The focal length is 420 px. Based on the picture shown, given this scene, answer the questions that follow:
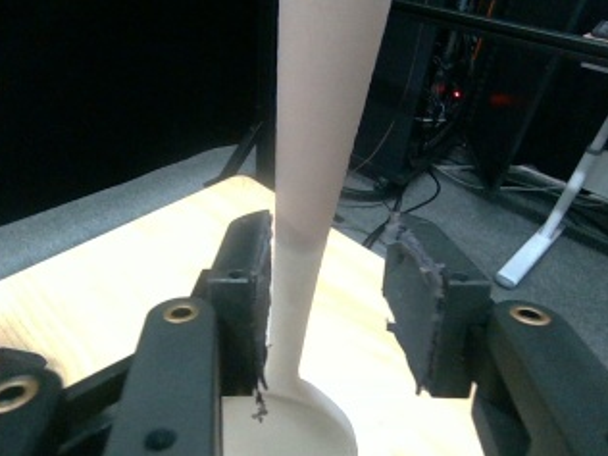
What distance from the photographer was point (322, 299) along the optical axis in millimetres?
495

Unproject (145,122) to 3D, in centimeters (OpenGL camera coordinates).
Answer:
(-56.1, 37.4, -145.3)

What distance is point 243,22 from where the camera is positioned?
158.4 centimetres

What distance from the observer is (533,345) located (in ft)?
0.206

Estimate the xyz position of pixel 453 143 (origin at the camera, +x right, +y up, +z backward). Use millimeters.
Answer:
(762, 435, -2171)

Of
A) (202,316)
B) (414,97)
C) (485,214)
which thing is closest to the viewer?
(202,316)

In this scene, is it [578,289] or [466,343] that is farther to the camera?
[578,289]

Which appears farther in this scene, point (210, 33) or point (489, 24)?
point (210, 33)

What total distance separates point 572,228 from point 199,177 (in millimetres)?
1552

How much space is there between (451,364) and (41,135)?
1436mm

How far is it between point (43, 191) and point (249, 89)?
2.893 ft

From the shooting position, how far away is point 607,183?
1457mm

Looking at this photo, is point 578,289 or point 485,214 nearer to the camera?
point 578,289

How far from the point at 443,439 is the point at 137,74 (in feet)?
4.536

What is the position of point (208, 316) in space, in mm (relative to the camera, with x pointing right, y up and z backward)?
(-15, -14, -67)

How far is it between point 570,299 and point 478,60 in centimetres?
115.0

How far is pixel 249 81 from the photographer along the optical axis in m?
1.726

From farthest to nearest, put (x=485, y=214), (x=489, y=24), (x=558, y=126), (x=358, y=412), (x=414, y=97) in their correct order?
(x=558, y=126)
(x=485, y=214)
(x=414, y=97)
(x=489, y=24)
(x=358, y=412)

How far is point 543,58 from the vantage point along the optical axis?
1.436 m

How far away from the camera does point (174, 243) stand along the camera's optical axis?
545 millimetres

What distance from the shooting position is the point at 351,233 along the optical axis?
1.596 meters

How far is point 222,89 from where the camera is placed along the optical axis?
1643 millimetres

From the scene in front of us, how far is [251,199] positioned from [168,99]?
3.366ft
